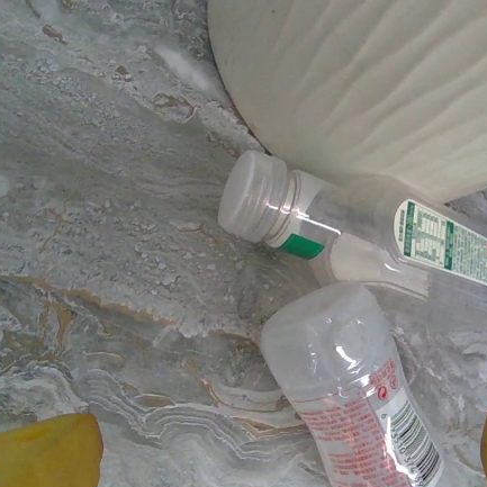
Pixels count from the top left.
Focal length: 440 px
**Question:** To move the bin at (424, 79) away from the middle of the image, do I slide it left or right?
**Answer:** Right.

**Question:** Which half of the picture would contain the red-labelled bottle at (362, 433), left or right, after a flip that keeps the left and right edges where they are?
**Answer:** Right.

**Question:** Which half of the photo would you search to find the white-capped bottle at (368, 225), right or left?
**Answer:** Right.

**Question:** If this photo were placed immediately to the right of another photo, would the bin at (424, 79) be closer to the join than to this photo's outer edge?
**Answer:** No.

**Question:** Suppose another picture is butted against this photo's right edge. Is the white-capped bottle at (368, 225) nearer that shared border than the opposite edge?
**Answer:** Yes.

